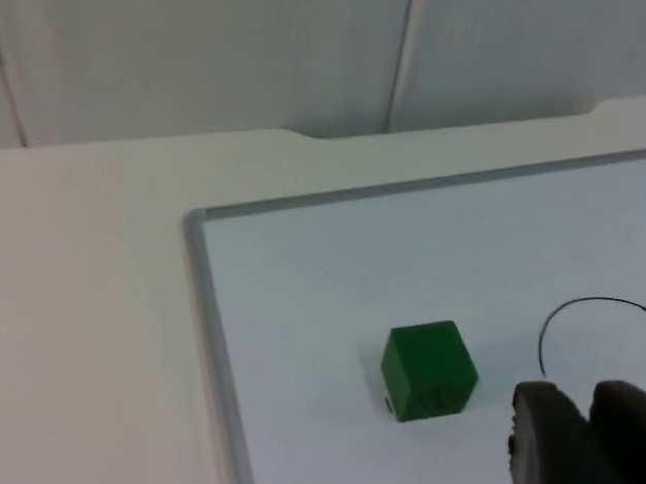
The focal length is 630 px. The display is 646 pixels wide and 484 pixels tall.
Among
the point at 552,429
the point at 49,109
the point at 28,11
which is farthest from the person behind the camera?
the point at 49,109

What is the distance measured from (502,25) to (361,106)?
17.6cm

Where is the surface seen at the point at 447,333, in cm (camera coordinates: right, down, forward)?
(8.8, 6.5, 44.9)

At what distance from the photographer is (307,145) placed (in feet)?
2.277

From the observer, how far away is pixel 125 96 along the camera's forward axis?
64.4 centimetres

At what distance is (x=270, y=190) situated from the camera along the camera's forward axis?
633 mm

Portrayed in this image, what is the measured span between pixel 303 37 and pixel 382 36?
0.087 metres

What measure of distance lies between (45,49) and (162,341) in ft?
0.977

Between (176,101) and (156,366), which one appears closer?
(156,366)

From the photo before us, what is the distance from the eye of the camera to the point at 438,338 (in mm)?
445

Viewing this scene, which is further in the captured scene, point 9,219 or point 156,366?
point 9,219

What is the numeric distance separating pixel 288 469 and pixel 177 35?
41.2 centimetres

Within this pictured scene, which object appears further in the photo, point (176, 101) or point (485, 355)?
point (176, 101)

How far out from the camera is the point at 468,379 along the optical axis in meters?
0.425

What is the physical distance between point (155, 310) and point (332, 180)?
0.234 metres

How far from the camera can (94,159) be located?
2.120 feet

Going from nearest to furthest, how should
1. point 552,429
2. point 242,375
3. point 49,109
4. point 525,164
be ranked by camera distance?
point 552,429
point 242,375
point 49,109
point 525,164

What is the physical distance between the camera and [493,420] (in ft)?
1.522

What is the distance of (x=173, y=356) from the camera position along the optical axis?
0.485 meters

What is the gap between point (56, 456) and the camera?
1.382 ft

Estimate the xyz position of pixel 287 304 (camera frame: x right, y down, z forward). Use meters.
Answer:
(-0.030, 0.052, 0.527)

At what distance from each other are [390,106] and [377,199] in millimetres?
171

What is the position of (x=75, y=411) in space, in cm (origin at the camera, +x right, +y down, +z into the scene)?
(-17.3, 11.8, 44.6)
